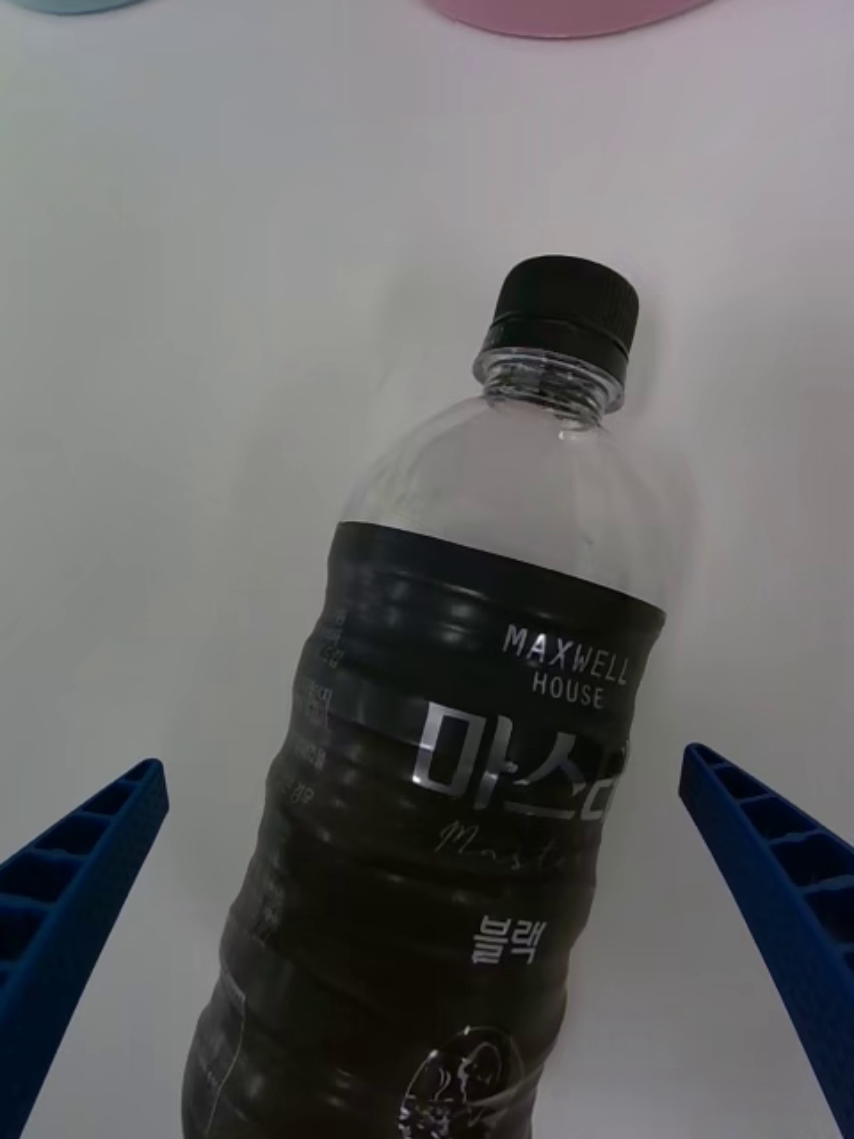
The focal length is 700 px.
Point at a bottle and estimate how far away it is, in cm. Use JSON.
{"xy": [413, 899], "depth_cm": 11.2}
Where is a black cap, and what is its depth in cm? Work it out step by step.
Pixel: (595, 314)
Endpoints: (500, 297), (634, 327)
Size in pixels = sqrt((634 - 500)^2 + (327 - 297)^2) = 137 px
True size: about 2.8 cm
Depth = focal length * true size / size in pixels = 700 * 2.8 / 137 = 14.3 cm
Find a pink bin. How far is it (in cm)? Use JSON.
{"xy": [511, 18], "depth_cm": 19.2}
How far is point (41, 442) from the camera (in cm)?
22.0
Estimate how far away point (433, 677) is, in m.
0.114
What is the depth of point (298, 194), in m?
0.208
